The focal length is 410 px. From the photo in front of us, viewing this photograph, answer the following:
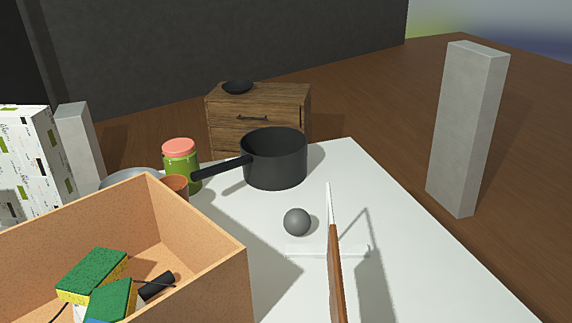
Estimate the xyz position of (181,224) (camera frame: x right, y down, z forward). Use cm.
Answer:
(-18.4, 11.1, 70.9)

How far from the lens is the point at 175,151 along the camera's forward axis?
35.93 inches

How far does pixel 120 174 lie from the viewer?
102.0 cm

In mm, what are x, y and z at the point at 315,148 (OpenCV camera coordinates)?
(82, -38, 1168)

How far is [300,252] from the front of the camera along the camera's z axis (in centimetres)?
78.3

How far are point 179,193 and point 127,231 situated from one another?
124 millimetres

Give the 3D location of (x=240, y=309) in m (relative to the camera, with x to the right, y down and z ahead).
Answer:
(-0.069, 0.220, 0.607)

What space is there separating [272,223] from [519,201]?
6.806ft

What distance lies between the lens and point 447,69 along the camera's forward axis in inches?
84.06

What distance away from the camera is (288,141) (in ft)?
3.579

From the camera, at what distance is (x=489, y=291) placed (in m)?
0.708

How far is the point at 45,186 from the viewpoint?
2.695 ft

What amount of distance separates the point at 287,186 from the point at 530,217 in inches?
74.27

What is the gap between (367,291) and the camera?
713mm

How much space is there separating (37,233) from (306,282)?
1.507 feet

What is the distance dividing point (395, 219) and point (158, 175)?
57.0 centimetres

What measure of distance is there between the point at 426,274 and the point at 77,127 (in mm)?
2067

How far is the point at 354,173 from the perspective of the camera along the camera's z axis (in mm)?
1047
